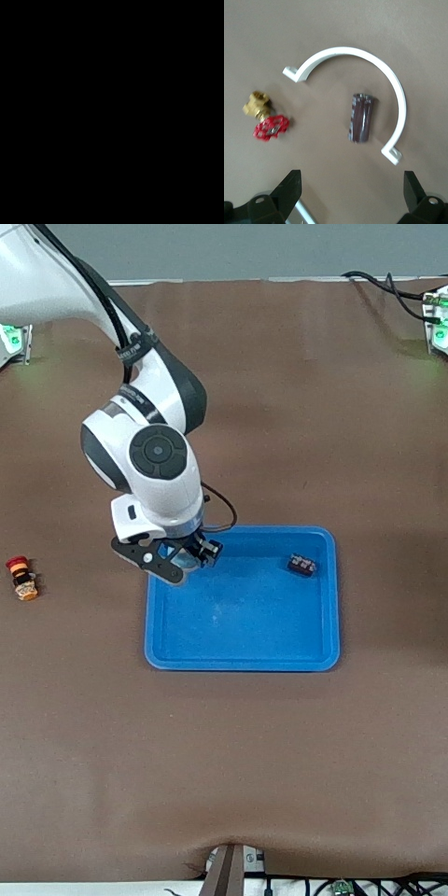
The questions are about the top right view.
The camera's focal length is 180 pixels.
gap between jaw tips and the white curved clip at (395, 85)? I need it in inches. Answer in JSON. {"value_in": 4.7}
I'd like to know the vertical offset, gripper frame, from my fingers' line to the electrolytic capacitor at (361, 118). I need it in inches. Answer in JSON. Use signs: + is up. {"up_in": 1.9}
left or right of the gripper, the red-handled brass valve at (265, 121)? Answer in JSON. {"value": "left"}
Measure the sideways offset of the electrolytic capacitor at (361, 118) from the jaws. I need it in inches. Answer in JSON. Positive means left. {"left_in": -0.3}
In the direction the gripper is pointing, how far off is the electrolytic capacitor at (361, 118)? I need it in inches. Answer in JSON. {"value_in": 3.0}
